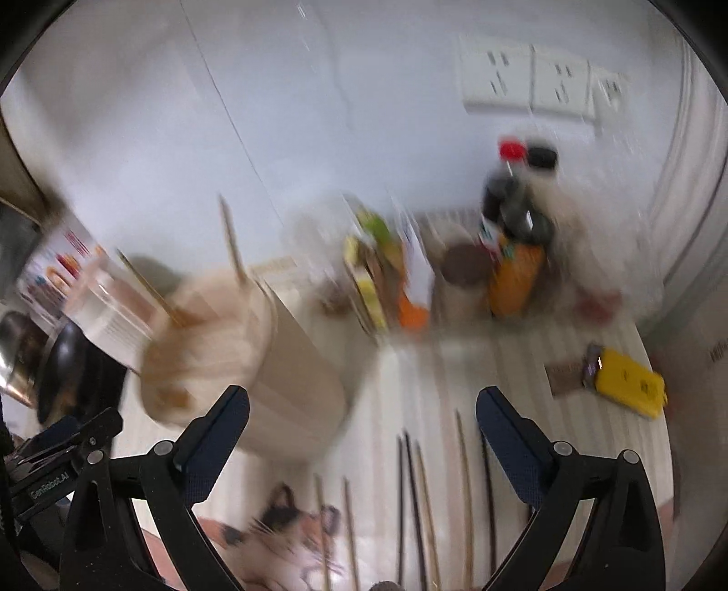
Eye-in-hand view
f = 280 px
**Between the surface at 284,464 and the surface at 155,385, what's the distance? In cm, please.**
21.0 cm.

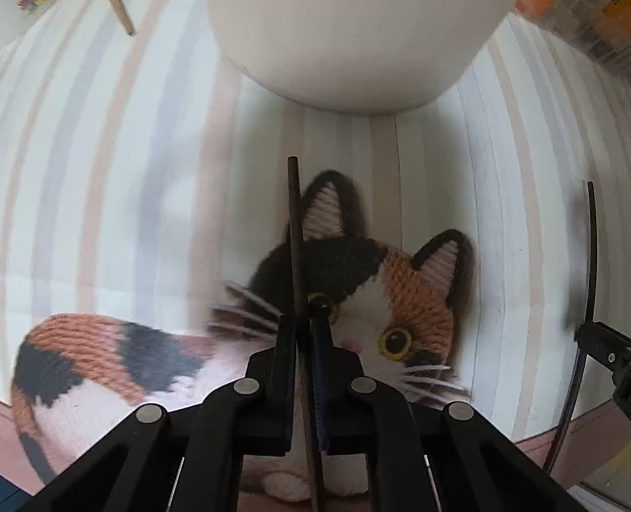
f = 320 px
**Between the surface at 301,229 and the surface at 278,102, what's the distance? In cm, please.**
6.9 cm.

